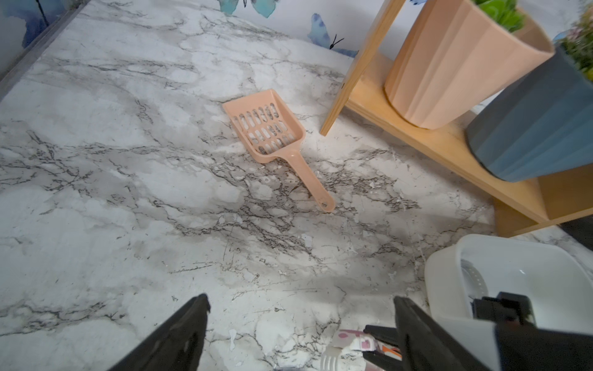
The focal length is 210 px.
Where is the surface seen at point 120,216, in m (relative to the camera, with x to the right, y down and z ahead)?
(-0.184, 0.027, 0.214)

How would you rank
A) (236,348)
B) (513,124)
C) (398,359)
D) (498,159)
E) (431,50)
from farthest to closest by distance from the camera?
(498,159)
(513,124)
(431,50)
(236,348)
(398,359)

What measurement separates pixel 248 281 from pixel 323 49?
44.1cm

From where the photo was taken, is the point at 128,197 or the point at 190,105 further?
the point at 190,105

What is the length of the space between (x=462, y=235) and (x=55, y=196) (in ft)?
1.74

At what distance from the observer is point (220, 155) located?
0.27m

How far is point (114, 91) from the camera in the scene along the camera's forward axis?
268 mm

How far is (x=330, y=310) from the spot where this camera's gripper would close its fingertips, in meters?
0.16

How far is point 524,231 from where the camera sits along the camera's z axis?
1.093ft

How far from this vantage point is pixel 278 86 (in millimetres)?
357

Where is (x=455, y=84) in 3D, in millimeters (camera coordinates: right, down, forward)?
(166, -104, 222)

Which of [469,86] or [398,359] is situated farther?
[469,86]

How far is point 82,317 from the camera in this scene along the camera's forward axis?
0.580ft

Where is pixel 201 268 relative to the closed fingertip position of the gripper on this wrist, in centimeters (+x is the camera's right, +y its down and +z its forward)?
(-10.2, 2.7, 12.1)

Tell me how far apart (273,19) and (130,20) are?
0.24 metres

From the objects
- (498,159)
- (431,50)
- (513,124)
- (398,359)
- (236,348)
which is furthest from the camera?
(498,159)

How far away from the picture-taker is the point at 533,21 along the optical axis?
237 mm

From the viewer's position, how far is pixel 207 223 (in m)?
0.23

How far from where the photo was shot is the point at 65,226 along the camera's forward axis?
0.20 m

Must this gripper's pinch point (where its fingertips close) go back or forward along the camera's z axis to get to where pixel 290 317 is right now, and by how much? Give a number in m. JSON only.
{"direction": "forward", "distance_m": 0.126}

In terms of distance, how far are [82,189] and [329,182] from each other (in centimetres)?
28.4

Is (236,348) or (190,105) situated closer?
(236,348)

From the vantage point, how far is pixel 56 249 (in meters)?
0.19

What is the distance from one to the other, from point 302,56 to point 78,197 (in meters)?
0.40

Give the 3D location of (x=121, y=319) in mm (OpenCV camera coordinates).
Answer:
(-157, 108, 183)

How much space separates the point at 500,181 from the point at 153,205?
1.498ft

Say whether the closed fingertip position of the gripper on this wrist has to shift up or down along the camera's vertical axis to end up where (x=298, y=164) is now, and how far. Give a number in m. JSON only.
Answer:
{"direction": "up", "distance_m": 0.080}
